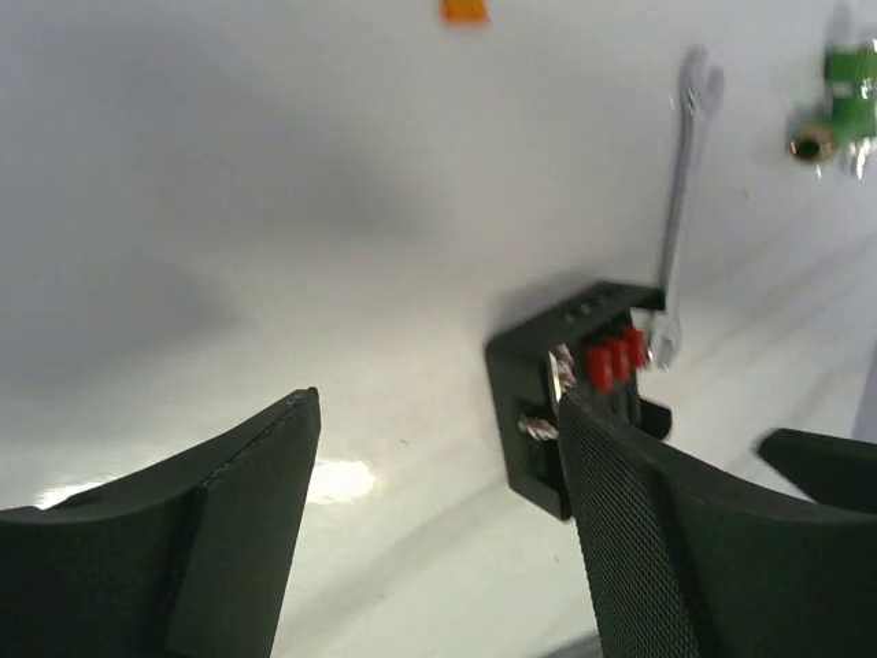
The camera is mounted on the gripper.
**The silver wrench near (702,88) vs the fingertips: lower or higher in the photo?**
Higher.

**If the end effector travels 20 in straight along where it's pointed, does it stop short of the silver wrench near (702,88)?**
No.

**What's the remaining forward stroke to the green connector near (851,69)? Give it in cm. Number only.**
28.5

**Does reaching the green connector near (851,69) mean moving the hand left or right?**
right

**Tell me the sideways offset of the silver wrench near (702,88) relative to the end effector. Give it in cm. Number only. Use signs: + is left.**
-14.9

